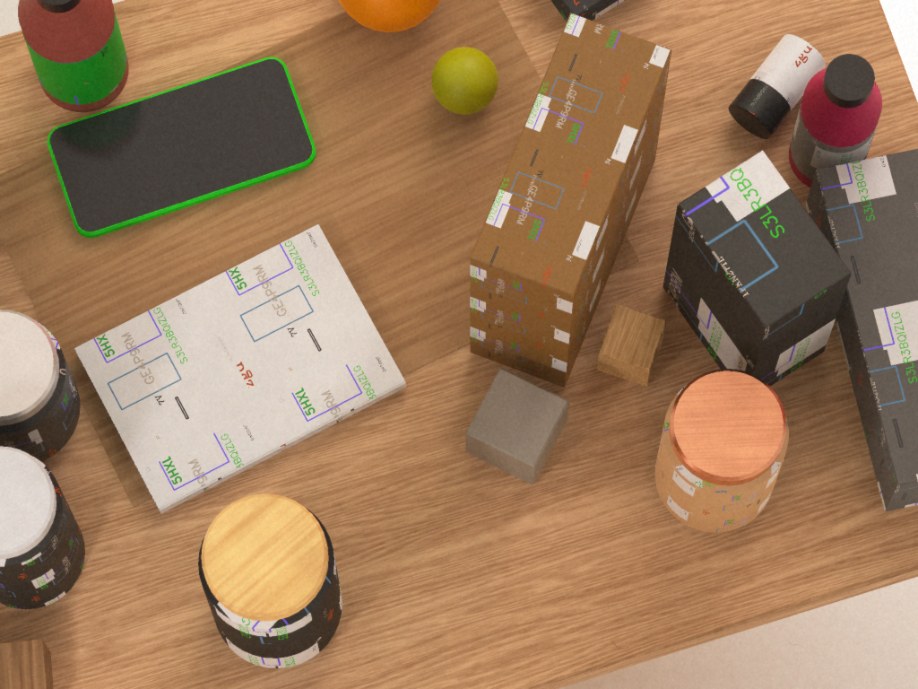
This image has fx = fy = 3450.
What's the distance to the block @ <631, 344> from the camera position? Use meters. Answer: 2.14 m
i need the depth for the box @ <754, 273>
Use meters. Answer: 2.02 m
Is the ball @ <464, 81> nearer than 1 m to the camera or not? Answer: no
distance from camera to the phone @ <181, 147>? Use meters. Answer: 2.21 m
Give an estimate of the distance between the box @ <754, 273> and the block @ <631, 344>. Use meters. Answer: 0.15 m
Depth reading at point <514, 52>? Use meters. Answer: 2.23 m
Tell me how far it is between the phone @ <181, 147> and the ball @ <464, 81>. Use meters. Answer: 0.19 m
